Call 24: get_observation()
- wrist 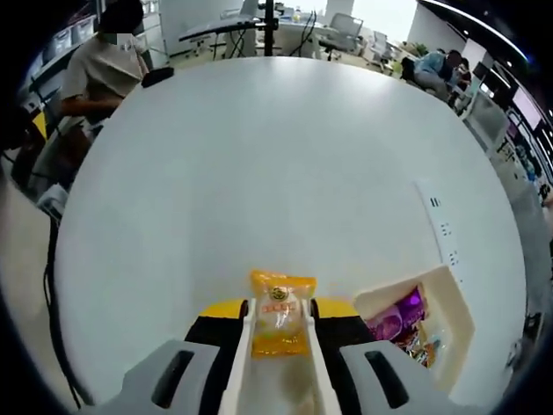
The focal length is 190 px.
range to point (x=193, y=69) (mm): 359
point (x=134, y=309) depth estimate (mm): 119
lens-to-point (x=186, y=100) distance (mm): 270
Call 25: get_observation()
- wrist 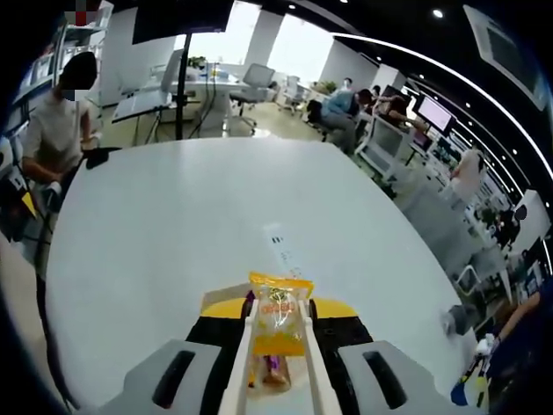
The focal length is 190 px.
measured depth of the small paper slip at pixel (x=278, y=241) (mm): 405
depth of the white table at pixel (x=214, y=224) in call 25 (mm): 388
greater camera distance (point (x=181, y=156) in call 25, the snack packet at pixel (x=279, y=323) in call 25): point (x=181, y=156) in call 25
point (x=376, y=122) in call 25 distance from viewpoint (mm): 1494
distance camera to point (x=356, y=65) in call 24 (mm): 2493
